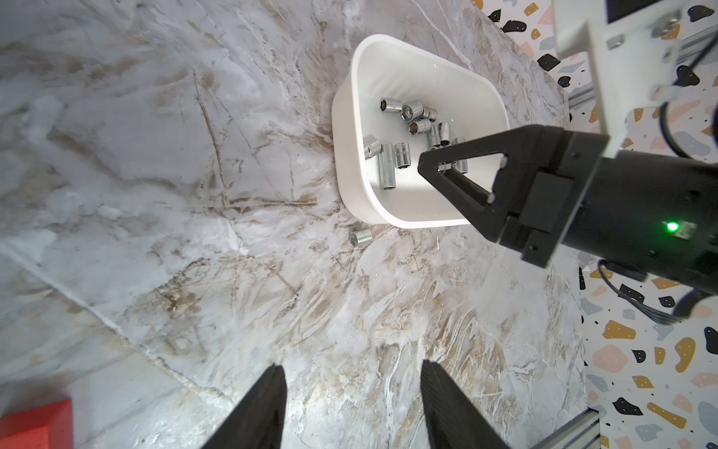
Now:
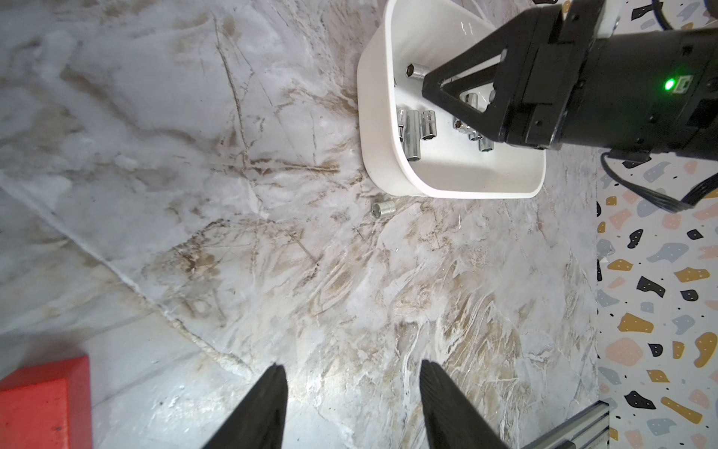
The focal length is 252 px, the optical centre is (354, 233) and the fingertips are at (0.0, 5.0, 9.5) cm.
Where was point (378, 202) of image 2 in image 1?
[355, 231]
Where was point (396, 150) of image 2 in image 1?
[366, 191]
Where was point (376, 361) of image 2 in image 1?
[358, 385]
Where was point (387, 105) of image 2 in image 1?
[357, 151]
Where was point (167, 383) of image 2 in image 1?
[149, 420]
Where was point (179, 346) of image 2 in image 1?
[161, 384]
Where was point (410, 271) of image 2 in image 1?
[390, 294]
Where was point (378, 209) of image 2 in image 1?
[355, 238]
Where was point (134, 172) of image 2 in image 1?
[117, 220]
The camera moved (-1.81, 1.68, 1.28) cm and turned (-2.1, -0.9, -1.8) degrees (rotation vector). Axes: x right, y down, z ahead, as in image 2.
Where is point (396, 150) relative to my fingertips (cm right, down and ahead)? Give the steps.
In image 1: (366, 191)
Lens distortion: small, but non-square pixels can throw off triangulation
Depth by eye ~ 18.7 cm
Right of the camera ~ 3.1 cm
Down from the camera ~ -5.8 cm
From the fingertips = (right, down, depth) - fingertips = (3.1, -5.8, 18.7) - (0.0, 5.0, 9.5) = (3.1, -10.8, 9.2) cm
Between the fingers? no
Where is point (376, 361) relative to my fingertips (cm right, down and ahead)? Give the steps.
In image 1: (358, 385)
Lens distortion: small
Corrected for the turn = (358, 385) rotated by (2.1, 0.9, 1.8) degrees = (357, 373)
Parallax in x = 357 - 376 = -19 px
Pixels from centre = 357 - 354 = 3 px
Depth = (focal length * move right - pixels from centre * move ahead) / parallax = (252 * (-1.81) - 3 * 1.28) / (-19) = (-456.12 - 3.84) / (-19) = -459.96 / (-19) = 24.2 cm
Right of the camera ~ 2.1 cm
Down from the camera ~ 11.5 cm
From the fingertips = (right, down, depth) - fingertips = (2.1, 11.5, 24.2) - (0.0, 5.0, 9.5) = (2.1, 6.5, 14.7) cm
Between the fingers? no
